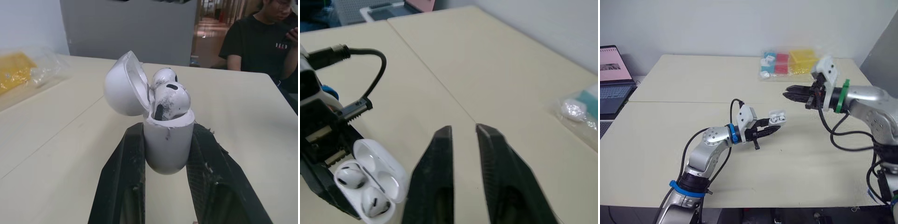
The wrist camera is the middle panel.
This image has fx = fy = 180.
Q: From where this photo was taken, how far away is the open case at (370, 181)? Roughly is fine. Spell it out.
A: One hundred twenty-nine millimetres
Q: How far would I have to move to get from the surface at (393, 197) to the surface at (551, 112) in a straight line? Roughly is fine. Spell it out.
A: Three hundred seventy-three millimetres
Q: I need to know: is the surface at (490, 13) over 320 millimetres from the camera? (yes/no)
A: Yes
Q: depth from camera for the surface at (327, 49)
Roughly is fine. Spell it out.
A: One hundred forty-seven millimetres
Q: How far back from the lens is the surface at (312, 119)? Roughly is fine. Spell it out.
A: One hundred fifty millimetres
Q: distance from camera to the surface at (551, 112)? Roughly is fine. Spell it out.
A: Three hundred eighty-five millimetres
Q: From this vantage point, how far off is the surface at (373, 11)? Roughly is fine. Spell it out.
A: Nine hundred fifty-seven millimetres
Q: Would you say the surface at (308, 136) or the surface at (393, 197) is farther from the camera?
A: The surface at (308, 136)
